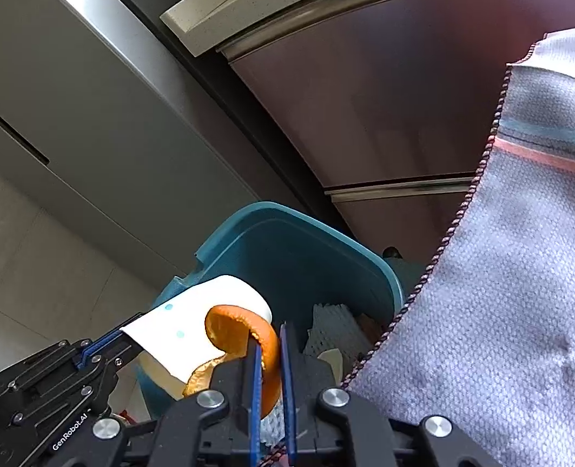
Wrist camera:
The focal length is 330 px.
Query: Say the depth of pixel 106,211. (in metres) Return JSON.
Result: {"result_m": 0.796}
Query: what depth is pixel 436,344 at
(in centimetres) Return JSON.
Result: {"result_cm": 9.4}
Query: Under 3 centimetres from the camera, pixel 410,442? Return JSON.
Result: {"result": false}
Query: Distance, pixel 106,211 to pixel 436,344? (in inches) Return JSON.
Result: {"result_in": 34.8}
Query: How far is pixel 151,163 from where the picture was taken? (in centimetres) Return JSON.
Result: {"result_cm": 54.6}
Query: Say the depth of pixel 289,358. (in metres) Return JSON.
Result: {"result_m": 0.093}
